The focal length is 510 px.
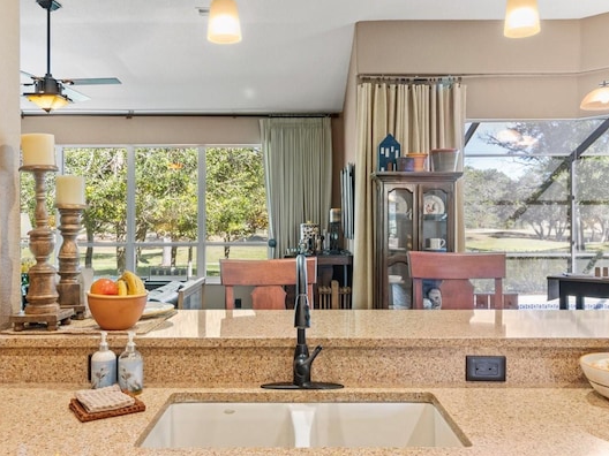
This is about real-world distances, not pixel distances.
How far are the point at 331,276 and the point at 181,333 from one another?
341 centimetres

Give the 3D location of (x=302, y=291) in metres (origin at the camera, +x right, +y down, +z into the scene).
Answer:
(0.00, 0.16, 1.26)

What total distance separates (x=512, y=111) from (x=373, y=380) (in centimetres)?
391

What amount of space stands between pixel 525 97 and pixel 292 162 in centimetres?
274

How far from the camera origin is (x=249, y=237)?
6.56 metres

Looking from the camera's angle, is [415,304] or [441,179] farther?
[441,179]

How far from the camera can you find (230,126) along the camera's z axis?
6.47m

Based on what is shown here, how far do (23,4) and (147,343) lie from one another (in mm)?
3430

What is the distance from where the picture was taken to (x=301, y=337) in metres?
1.31

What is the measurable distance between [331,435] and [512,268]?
13.8 feet

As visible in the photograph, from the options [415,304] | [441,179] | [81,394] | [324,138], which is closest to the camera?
[81,394]

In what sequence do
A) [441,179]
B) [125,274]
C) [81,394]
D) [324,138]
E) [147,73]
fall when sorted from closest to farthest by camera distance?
1. [81,394]
2. [125,274]
3. [441,179]
4. [147,73]
5. [324,138]

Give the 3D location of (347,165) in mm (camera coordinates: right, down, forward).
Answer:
(434, -632, 5162)

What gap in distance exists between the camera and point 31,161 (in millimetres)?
1402

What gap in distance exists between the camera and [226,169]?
6558 millimetres

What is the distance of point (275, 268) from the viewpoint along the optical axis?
2.06 metres

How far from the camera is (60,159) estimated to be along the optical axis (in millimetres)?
6518

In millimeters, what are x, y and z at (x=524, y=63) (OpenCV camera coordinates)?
(1869, -1399, 4397)

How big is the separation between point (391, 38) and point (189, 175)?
3333 millimetres

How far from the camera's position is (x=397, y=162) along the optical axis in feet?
13.1

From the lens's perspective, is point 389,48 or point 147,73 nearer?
point 389,48

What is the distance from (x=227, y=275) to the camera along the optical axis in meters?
2.04

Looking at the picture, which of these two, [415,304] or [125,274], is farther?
[415,304]
